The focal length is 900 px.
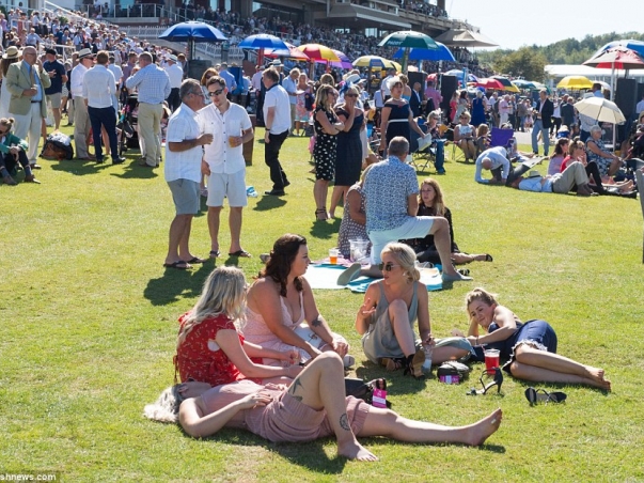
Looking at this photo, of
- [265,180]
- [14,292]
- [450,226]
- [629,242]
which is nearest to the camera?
[14,292]

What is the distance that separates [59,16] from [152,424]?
34.5 m

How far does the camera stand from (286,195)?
14532 millimetres

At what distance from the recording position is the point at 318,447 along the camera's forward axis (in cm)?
495

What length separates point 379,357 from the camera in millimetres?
6504

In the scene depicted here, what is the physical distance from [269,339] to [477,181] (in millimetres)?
12241

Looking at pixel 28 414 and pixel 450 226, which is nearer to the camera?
pixel 28 414

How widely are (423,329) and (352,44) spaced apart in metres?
59.0

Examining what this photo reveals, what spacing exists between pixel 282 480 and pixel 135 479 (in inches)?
28.5

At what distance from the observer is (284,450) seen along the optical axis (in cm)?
490

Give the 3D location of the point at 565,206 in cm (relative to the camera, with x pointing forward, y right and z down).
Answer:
(1507, 410, -58)

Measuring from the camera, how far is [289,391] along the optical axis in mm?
4982

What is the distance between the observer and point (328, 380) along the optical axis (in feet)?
15.8

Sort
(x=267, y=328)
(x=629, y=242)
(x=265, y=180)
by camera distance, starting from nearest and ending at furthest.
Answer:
(x=267, y=328) → (x=629, y=242) → (x=265, y=180)

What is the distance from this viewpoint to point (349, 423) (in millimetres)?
5033

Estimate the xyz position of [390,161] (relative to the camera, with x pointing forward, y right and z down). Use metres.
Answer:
(9.14, 0.70, -0.81)

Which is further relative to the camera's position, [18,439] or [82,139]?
[82,139]

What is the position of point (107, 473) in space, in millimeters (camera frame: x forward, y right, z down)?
(4513, -1071, 1159)

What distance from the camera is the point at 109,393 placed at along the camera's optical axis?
19.0 ft

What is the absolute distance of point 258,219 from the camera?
1236cm

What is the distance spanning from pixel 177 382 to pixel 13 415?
102 cm

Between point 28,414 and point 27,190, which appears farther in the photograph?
point 27,190

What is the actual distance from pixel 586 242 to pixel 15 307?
7372mm
